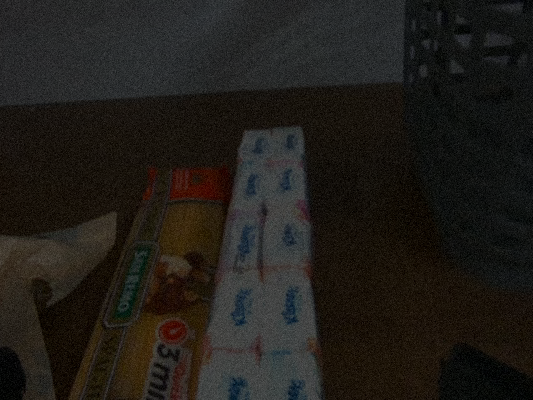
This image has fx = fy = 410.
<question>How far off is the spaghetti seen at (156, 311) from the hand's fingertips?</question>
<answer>0.175 m</answer>
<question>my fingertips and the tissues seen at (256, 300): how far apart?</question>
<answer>0.116 m</answer>
